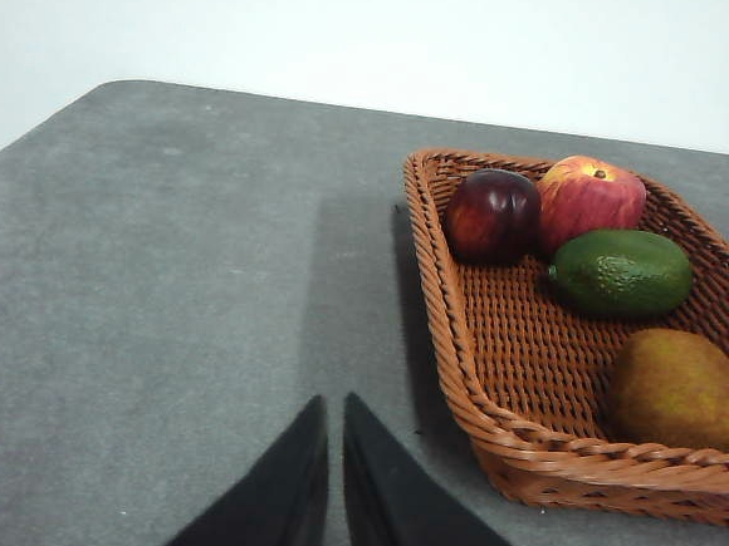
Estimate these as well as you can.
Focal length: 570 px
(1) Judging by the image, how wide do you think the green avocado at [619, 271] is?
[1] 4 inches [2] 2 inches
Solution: 2
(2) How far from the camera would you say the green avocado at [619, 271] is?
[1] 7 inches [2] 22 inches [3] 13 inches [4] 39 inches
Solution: 3
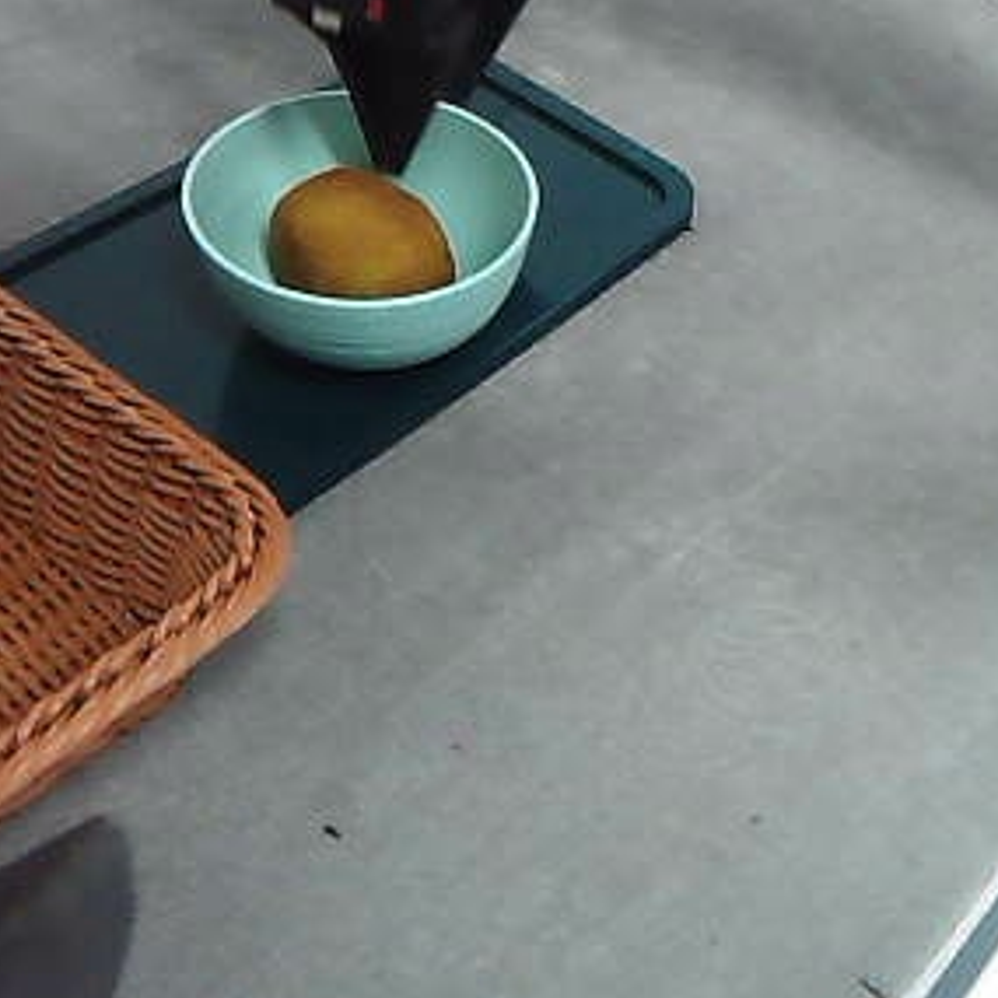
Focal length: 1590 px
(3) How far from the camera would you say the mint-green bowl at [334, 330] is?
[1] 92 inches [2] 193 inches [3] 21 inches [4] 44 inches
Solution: 3
